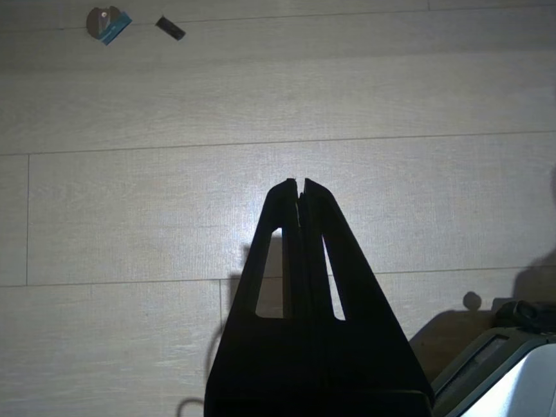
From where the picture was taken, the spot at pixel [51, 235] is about 61 centimeters away.
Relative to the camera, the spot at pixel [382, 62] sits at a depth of 64 centimeters.
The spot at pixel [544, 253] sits 61 centimeters from the camera.
